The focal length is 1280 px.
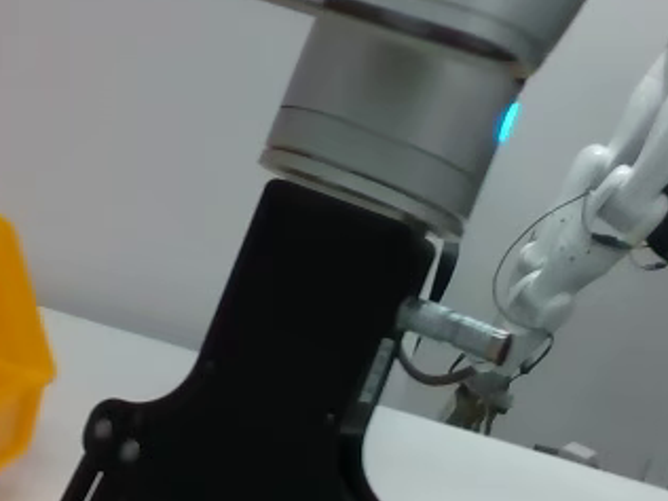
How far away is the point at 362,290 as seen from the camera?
1.048 feet

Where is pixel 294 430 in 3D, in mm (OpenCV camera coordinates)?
(-10, 45, 321)

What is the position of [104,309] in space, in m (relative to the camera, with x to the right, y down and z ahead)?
(-0.161, 0.042, 0.896)

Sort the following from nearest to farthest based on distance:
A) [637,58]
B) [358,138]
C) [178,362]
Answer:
[358,138] < [178,362] < [637,58]

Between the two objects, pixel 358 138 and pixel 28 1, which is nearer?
pixel 358 138

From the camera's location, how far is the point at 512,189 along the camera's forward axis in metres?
2.69

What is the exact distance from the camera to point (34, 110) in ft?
2.87

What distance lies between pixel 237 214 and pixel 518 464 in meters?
0.25

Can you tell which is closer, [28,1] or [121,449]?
[121,449]

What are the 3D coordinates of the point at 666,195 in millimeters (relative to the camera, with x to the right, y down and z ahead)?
(502, -83, 1995)

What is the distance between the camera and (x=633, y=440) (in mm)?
2698

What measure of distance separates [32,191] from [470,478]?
36.5cm

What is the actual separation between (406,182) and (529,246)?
1704mm

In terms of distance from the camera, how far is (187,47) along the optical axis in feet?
2.83

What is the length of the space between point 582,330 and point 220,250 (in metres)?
1.89

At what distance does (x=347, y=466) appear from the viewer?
32.4cm

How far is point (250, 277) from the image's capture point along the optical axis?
324mm

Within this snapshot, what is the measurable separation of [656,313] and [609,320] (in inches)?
3.59

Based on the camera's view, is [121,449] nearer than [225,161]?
Yes

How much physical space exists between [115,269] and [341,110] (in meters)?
0.59

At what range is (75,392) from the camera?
70.5cm

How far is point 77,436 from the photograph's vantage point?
64.3 centimetres

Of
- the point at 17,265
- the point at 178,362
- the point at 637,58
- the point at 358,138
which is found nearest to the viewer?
the point at 358,138
